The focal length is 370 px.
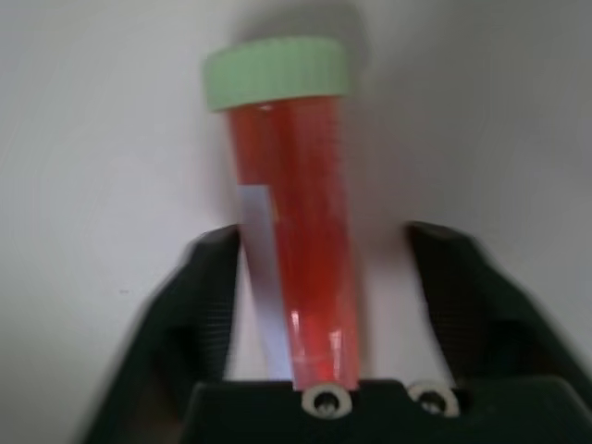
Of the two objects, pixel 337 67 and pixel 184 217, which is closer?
pixel 337 67

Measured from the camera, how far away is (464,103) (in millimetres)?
96

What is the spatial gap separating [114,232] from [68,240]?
16 millimetres

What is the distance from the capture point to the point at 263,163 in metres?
0.084

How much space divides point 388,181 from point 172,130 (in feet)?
0.205

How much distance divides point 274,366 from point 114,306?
58mm

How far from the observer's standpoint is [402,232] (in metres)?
0.105

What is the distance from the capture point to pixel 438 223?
10.4cm

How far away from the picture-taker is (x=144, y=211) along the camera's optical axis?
0.364 ft

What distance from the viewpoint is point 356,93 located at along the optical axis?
9.5cm

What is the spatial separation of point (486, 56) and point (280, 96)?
2.27 inches

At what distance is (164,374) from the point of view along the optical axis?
6.5 centimetres

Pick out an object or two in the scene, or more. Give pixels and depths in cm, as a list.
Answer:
- red tube (297, 250): 9.0 cm

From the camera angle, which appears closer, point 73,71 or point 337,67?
point 337,67

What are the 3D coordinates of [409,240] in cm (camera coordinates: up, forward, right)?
(-0.6, 10.4, 3.3)

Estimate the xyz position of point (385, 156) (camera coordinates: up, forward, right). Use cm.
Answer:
(1.8, 10.0, 2.6)

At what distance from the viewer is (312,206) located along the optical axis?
8.7cm
